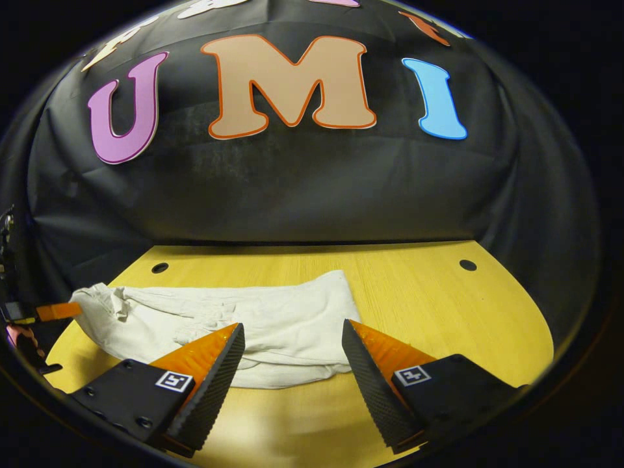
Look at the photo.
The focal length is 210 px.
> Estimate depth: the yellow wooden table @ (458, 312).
I'd estimate 12.2 inches.
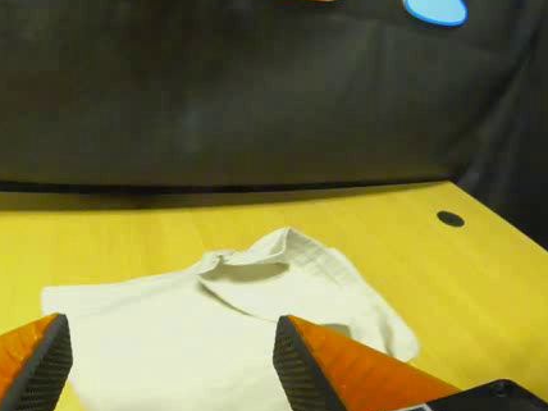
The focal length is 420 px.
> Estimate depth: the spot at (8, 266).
I'd estimate 15.1 inches.
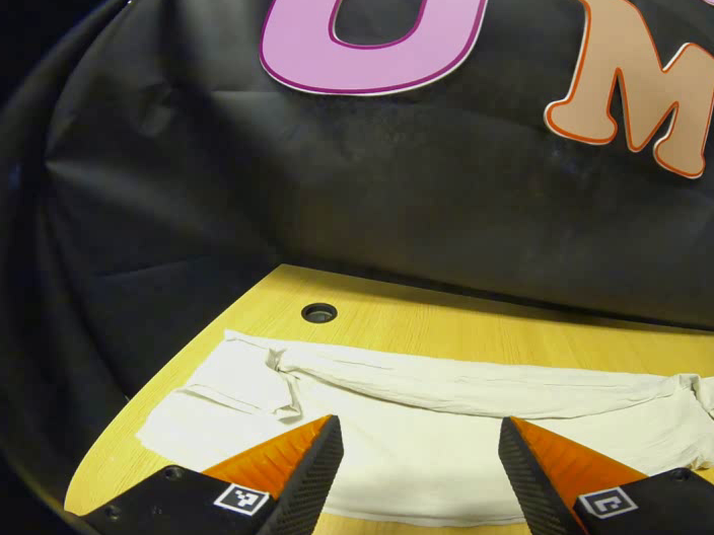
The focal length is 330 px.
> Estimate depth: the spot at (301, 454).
I'd estimate 4.1 inches.
